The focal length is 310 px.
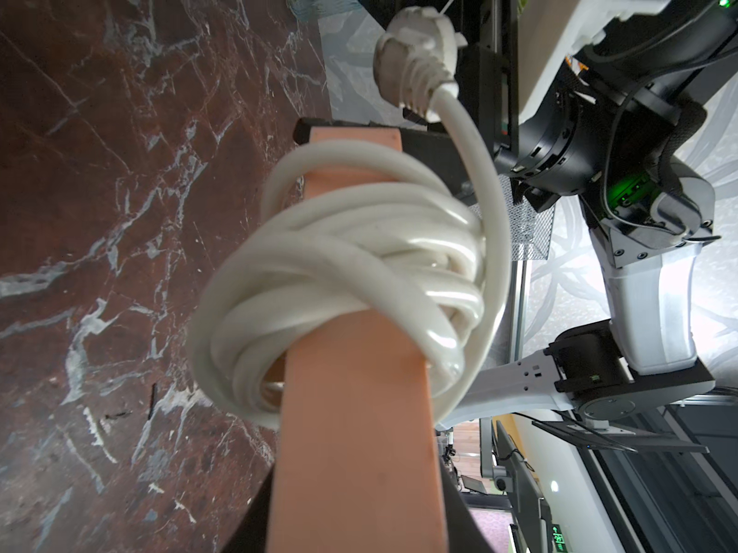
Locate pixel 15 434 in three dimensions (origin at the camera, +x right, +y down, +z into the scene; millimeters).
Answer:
(-129, 54, 109)

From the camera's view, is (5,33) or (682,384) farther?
(682,384)

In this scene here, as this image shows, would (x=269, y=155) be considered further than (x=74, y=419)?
Yes

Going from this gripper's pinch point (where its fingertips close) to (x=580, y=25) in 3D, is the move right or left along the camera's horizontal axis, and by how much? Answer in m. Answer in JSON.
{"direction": "right", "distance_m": 0.084}

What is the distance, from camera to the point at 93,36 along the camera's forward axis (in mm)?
143

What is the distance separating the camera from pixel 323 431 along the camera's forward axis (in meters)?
0.057

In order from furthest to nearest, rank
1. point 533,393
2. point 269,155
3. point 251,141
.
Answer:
1. point 533,393
2. point 269,155
3. point 251,141

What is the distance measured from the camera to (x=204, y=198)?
0.705ft

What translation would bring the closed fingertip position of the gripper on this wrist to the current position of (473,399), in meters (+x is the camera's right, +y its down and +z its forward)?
(0.161, 0.125, 0.381)

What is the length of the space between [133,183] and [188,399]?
0.406 feet

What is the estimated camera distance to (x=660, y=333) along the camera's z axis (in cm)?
31.3

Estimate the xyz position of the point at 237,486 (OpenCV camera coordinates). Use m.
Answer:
(-0.102, 0.152, 0.236)

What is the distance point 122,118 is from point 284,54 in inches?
10.71

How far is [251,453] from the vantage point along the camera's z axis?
0.258 metres

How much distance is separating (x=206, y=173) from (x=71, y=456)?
6.63 inches

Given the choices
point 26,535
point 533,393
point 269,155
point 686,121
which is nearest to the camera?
point 26,535

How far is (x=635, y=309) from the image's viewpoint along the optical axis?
29.8cm

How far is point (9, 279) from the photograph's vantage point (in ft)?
0.359

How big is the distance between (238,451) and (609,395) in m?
0.407

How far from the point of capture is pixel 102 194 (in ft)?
0.472

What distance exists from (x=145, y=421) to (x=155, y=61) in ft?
0.633

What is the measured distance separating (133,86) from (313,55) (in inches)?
14.87

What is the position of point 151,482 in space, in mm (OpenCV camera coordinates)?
(-117, 103, 163)

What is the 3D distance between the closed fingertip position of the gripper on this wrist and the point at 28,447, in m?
0.127

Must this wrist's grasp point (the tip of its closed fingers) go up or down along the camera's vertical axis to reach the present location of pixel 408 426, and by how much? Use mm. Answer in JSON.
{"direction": "up", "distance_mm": 23}

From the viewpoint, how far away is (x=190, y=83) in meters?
0.206

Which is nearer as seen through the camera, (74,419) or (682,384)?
(74,419)
